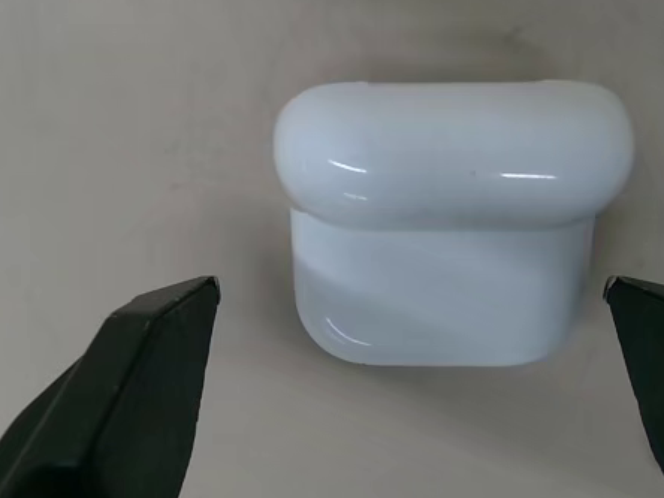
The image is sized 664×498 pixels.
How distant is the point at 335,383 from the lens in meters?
0.112

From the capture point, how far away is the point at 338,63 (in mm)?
97

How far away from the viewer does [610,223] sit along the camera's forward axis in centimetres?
10.1

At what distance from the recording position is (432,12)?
0.305 ft

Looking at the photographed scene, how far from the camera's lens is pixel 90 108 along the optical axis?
0.105 m

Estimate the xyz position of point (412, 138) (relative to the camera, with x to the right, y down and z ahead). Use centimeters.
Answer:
(1.1, -1.5, 7.8)

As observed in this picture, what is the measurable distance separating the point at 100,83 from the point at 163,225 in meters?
0.027

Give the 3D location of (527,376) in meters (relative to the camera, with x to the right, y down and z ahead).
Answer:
(0.037, 0.024, 0.110)

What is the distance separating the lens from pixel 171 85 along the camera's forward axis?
0.102 metres

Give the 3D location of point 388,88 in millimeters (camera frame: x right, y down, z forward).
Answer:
(8, -23, 84)

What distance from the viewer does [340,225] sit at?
86 mm

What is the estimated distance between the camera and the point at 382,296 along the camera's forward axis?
94 millimetres

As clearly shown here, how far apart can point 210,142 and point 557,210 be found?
59 mm

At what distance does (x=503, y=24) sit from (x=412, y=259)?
0.039m

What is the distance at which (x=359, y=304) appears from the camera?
95 mm

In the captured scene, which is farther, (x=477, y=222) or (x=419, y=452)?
(x=419, y=452)

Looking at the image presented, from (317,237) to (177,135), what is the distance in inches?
1.30

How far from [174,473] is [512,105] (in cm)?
6.8

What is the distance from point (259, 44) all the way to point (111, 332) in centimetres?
5.3

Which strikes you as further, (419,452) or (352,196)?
(419,452)
